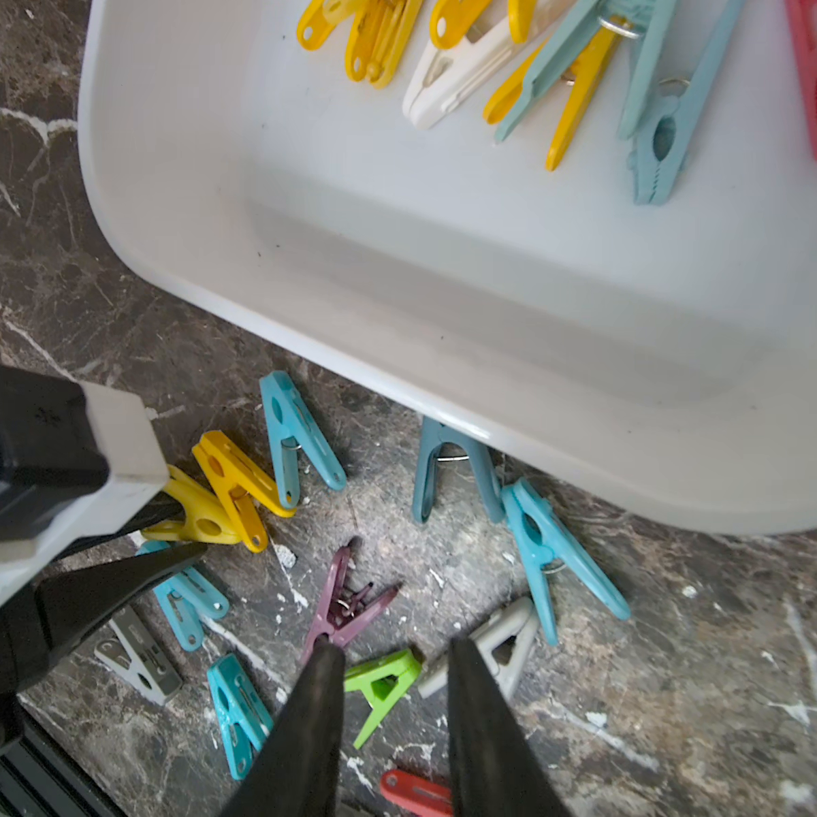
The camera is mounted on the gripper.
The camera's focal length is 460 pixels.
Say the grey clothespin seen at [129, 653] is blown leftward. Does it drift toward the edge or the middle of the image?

the edge

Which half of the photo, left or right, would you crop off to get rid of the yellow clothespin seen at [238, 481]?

left

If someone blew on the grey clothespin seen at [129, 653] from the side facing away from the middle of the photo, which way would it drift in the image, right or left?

right

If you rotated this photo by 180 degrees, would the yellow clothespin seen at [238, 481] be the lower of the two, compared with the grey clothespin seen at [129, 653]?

yes

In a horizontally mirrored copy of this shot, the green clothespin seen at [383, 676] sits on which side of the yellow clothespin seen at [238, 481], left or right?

left

